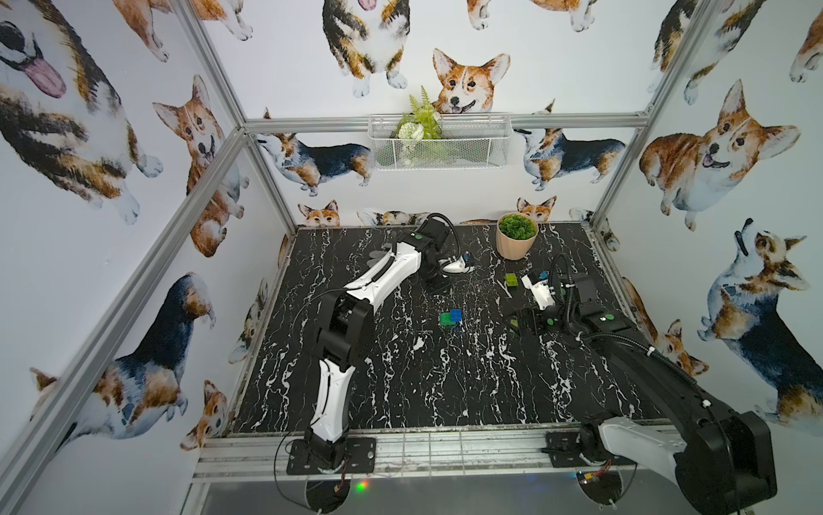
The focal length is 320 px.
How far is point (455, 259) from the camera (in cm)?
82.4
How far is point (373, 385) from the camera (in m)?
0.860
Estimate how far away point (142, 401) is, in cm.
60.2
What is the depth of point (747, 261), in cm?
69.6
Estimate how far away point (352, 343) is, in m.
0.536
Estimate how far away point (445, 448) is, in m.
0.769
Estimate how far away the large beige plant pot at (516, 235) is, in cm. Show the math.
Actual size ≈ 13.6 cm
Edge pixels: (496, 235), (537, 235)
Size in the image = 537 − 496 = 41 px
Depth = focal length × actual size / size in the image = 320 × 13.6 / 41 = 106.1 cm
